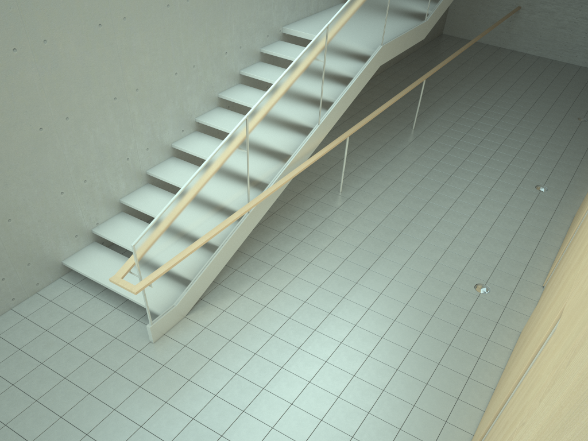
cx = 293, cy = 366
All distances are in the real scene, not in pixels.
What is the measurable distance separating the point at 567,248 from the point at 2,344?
6074 mm

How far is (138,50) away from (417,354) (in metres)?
4.33

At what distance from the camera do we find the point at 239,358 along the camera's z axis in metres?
4.91

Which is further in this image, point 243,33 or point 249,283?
point 243,33

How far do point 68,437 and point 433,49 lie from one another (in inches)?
484

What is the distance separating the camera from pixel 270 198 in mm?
5706

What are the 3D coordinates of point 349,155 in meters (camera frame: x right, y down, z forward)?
(0.90, -3.40, 7.88)

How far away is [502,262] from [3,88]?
5.63 metres

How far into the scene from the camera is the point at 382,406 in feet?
15.1

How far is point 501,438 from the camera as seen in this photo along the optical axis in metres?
2.63

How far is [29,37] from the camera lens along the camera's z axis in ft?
13.7

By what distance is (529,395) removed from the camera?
2426 millimetres

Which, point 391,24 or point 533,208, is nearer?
point 391,24

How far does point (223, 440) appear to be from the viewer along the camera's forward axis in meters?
4.27

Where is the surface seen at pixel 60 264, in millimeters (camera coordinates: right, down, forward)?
(-2628, -1147, 5479)

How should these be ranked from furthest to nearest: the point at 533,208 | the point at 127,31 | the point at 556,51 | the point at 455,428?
the point at 556,51, the point at 533,208, the point at 127,31, the point at 455,428

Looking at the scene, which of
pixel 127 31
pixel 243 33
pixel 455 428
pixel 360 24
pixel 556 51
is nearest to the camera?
pixel 455 428

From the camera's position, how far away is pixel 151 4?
5027 mm

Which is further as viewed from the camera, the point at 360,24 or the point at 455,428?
the point at 360,24

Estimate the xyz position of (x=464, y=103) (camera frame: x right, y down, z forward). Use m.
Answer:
(3.36, -5.18, 9.58)

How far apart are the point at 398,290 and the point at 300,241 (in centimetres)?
145

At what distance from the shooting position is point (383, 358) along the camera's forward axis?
16.5ft

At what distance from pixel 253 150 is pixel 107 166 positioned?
1.72 metres
